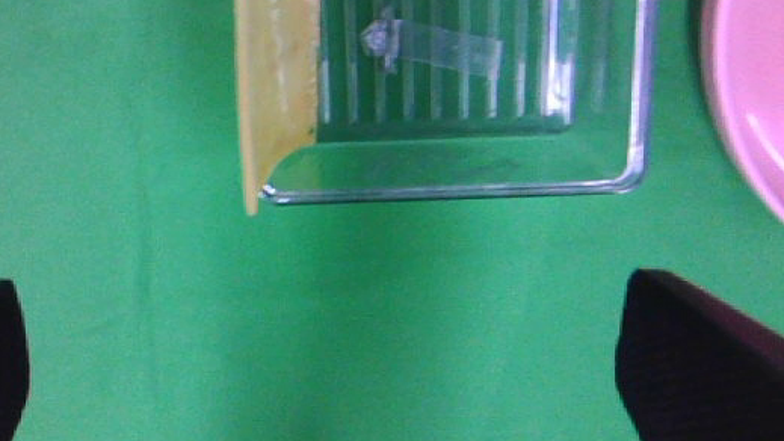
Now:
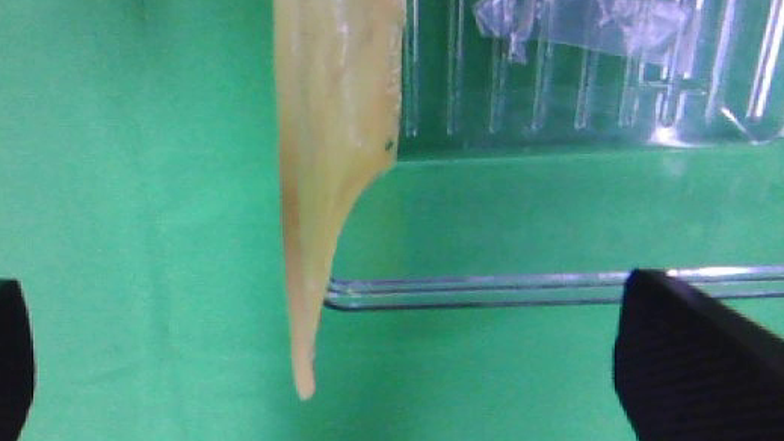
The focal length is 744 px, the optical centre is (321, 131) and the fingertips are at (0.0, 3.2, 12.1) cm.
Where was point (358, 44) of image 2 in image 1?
[288, 52]
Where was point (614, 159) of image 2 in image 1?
[460, 142]
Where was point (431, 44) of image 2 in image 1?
[336, 61]
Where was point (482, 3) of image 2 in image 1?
[365, 34]
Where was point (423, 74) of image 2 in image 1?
[332, 81]
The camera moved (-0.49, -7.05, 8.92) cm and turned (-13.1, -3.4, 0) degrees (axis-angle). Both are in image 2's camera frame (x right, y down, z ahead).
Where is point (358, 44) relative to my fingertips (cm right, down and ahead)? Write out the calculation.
In image 1: (288, 52)
Lens distortion: small
Without the rotation = (288, 52) rotated by (13.1, 3.4, 0) degrees = (332, -127)
Disparity in y = -127 − 44 = -171 px
Pixels from centre = -127 − 131 = -258 px
Depth = (focal length × move down − pixels from centre × move ahead) / disparity = (744 × (-7.05) − (-258) × 8.92) / (-171) = (-5245.2 − (-2301.36)) / (-171) = -2943.84 / (-171) = 17.2 cm
Right of the camera = (x − centre x) × depth / focal length = (358 − 321) × 17.2 / 744 = 0.9 cm
Down from the camera = (y − centre y) × depth / focal length = (44 − 131) × 17.2 / 744 = -2.0 cm
Offset = (right, down, depth) − fingertips = (0.9, -2.0, 17.2) − (0.0, 3.2, 12.1) = (0.9, -5.2, 5.1) cm
Between the fingers? no
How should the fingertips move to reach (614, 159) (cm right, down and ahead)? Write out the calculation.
In image 1: (460, 142)
Lens distortion: small
Without the rotation = (460, 142) rotated by (13.1, 3.4, 0) degrees = (510, -32)
Disparity in y = -32 − 159 = -191 px
Pixels from centre = -32 − 131 = -163 px
Depth = (focal length × move down − pixels from centre × move ahead) / disparity = (744 × (-7.05) − (-163) × 8.92) / (-191) = (-5245.2 − (-1453.96)) / (-191) = -3791.24 / (-191) = 19.8 cm
Right of the camera = (x − centre x) × depth / focal length = (614 − 321) × 19.8 / 744 = 7.8 cm
Down from the camera = (y − centre y) × depth / focal length = (159 − 131) × 19.8 / 744 = 0.7 cm
Offset = (right, down, depth) − fingertips = (7.8, 0.7, 19.8) − (0.0, 3.2, 12.1) = (7.8, -2.5, 7.7) cm
Between the fingers? no
